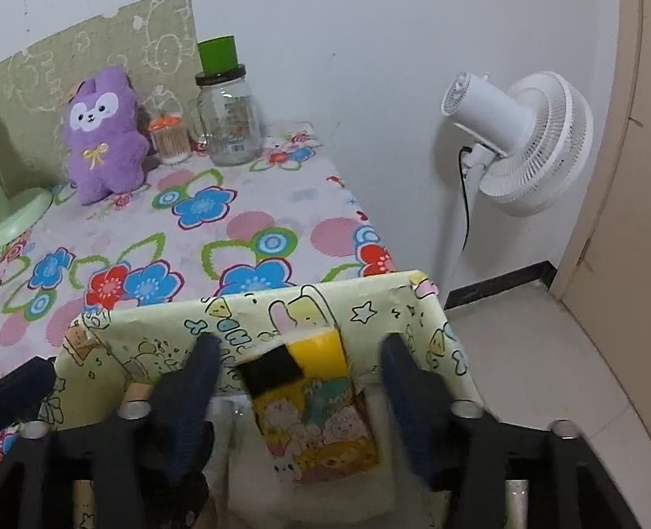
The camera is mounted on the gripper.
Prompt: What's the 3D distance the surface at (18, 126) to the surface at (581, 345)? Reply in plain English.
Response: Straight-line distance, the surface at (18, 126) to the surface at (581, 345): 1708 mm.

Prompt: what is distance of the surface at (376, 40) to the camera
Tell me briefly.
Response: The scene depth at the surface at (376, 40) is 549 mm.

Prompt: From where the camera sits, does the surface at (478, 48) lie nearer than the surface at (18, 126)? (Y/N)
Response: N.

